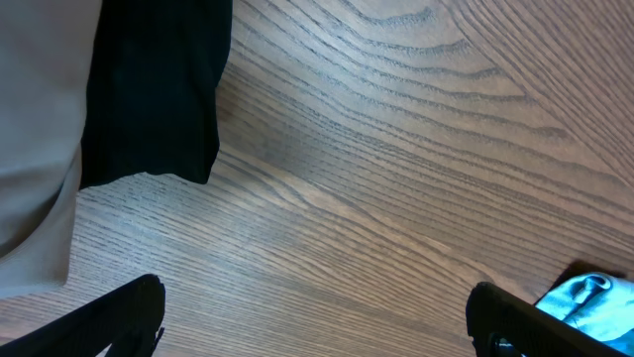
1. would the dark cloth seen at column 163, row 38 travel farther from the camera or closer to it on its way to the blue cloth seen at column 590, row 301?
Farther
2. Looking at the picture, is the blue cloth seen at column 590, row 301 down or up from the dark cloth seen at column 163, row 38? Just say which.
Down
3. The dark cloth seen at column 163, row 38 stays put; if you carried the blue cloth seen at column 590, row 301 there, would you move it right or left across the image?
Left
